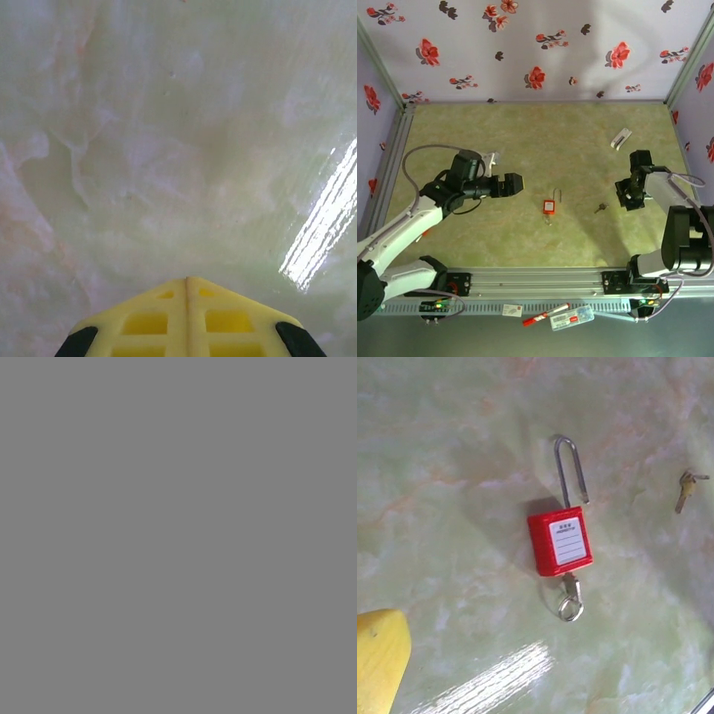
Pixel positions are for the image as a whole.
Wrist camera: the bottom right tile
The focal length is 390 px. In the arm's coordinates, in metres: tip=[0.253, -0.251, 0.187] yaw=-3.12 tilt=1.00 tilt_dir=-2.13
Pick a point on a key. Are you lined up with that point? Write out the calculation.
Key: pixel (688, 489)
Where the gripper would land, going straight down: (403, 594)
Offset right in the image ≈ 0.278 m
Offset up in the image ≈ 0.115 m
Image right, in the arm's axes = (cos(yaw), sin(yaw)) = (cos(-3.12), sin(-3.12)) = (-1.000, -0.022)
Image up, in the arm's axes = (-sin(yaw), cos(yaw)) = (0.022, -1.000)
Move = offset right · image right + offset up · image up = 0.278 · (-1.000, -0.022) + 0.115 · (0.022, -1.000) = (-0.275, -0.121) m
Goal = tip + move = (0.253, -0.251) + (-0.275, -0.121) = (-0.022, -0.372) m
Distance to move = √((-0.275)² + (-0.121)²) = 0.300 m
Lined up (within 0.02 m)? 0.300 ≥ 0.02, so no
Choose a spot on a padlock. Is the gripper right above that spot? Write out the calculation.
Padlock: pixel (561, 542)
Where the gripper would land, going straight down: (403, 594)
Offset right in the image ≈ 0.097 m
Offset up in the image ≈ 0.038 m
Image right, in the arm's axes = (cos(yaw), sin(yaw)) = (cos(-3.12), sin(-3.12)) = (-1.000, -0.022)
Image up, in the arm's axes = (-sin(yaw), cos(yaw)) = (0.022, -1.000)
Move = offset right · image right + offset up · image up = 0.097 · (-1.000, -0.022) + 0.038 · (0.022, -1.000) = (-0.096, -0.040) m
Goal = tip + move = (0.253, -0.251) + (-0.096, -0.040) = (0.157, -0.291) m
Distance to move = √((-0.096)² + (-0.040)²) = 0.104 m
Lined up (within 0.02 m)? 0.104 ≥ 0.02, so no
